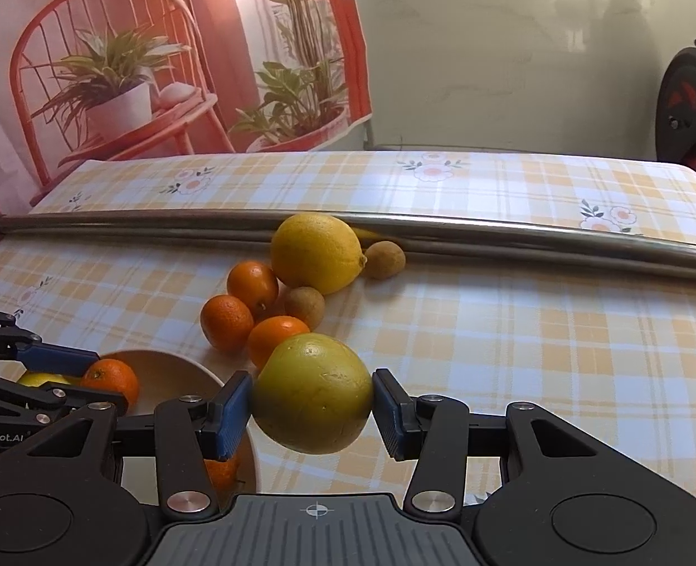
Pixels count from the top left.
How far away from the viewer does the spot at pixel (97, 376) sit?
218 millimetres
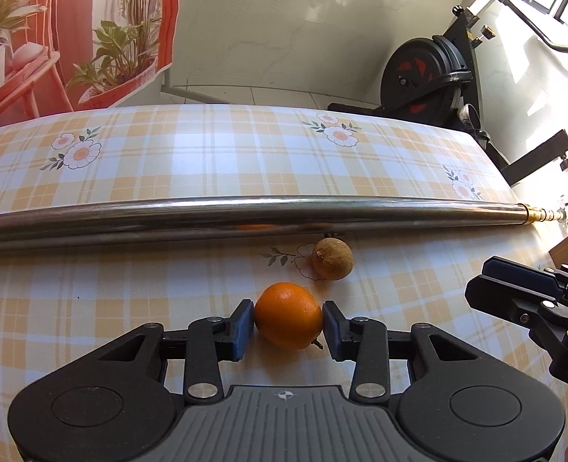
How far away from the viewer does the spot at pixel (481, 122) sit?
730 millimetres
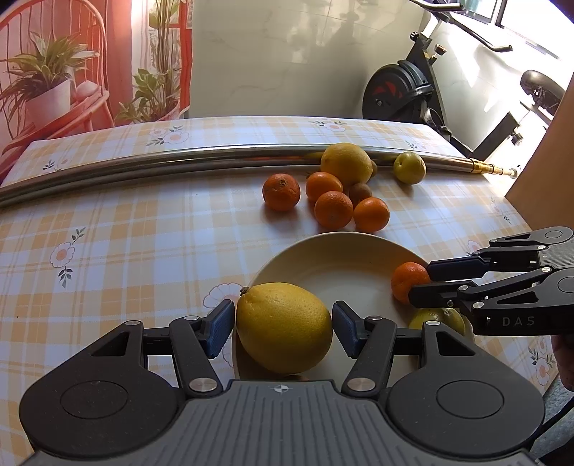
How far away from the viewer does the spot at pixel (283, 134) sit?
390 millimetres
